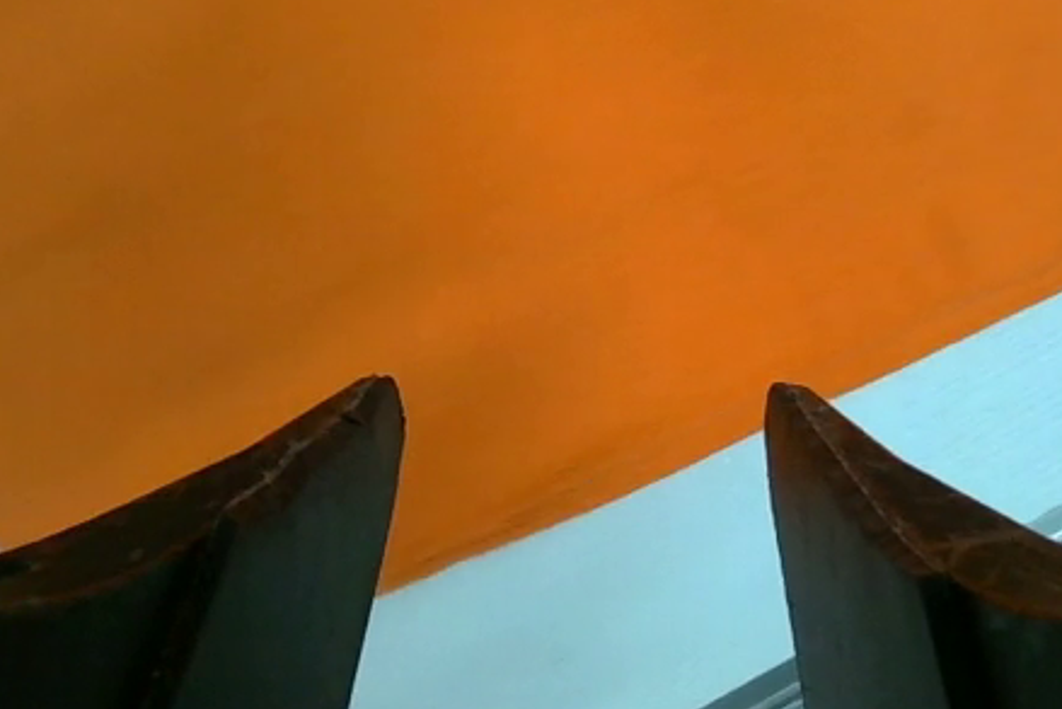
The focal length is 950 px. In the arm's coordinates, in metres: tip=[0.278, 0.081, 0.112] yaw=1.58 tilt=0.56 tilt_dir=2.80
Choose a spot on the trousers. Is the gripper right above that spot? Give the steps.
Trousers: at (586, 27)
Spot straight below the gripper: (517, 240)
Gap right in the picture ≈ 0.017 m
Gap up in the picture ≈ 0.050 m
Picture right, in the arm's axes = (cos(yaw), sin(yaw)) = (cos(1.58), sin(1.58)) = (-0.009, 1.000)
Picture up, in the arm's axes = (-sin(yaw), cos(yaw)) = (-1.000, -0.009)
Move = gap right · picture right + gap up · picture up = 0.017 · (-0.009, 1.000) + 0.050 · (-1.000, -0.009) = (-0.050, 0.017) m
New position = tip + move = (0.278, 0.081) + (-0.050, 0.017) = (0.228, 0.098) m
Length of the move = √((-0.050)² + 0.017²) = 0.053 m
Lined up (within 0.02 m)? 0.053 ≥ 0.02, so no
